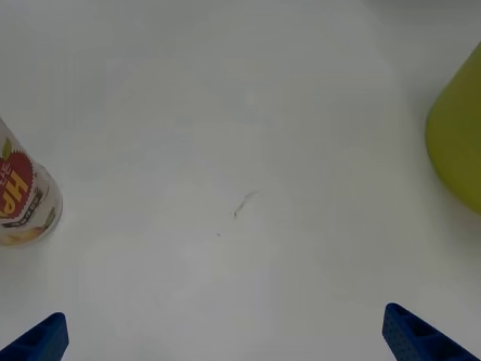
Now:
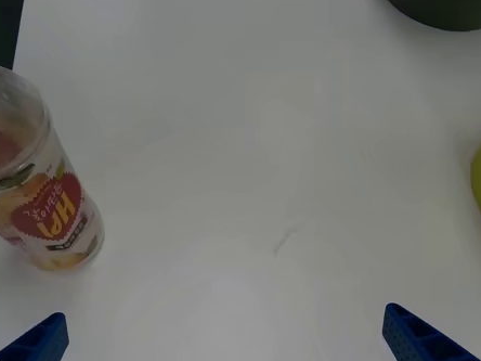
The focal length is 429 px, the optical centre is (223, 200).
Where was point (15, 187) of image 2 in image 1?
out of view
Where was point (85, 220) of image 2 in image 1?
[40, 195]
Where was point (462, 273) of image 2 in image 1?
[413, 229]
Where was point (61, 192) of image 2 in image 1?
[10, 172]
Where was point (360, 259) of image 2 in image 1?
[317, 219]
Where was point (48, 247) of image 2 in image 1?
[3, 225]
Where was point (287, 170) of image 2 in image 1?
[246, 132]
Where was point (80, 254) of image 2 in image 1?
[38, 228]
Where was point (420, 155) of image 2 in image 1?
[378, 112]
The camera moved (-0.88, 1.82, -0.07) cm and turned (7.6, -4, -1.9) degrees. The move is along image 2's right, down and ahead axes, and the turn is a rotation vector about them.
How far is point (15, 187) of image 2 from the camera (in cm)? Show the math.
Match in image 1: out of view, so can't triangulate
Estimated depth ≈ 22.2 cm
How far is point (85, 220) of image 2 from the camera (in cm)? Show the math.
Match in image 1: (40, 195)
Lens distortion: small
Without the rotation = (40, 195) rotated by (-7.6, 4, 1.9) degrees = (73, 246)
Shift in y = 246 - 220 = 26 px
Pixels from centre = 246 - 200 = 46 px
Depth = (focal length × move down - pixels from centre × move ahead) / shift = (429 × 1.82 - 46 × (-0.07)) / 26 = (780.78 - (-3.22)) / 26 = 784 / 26 = 30.2 cm
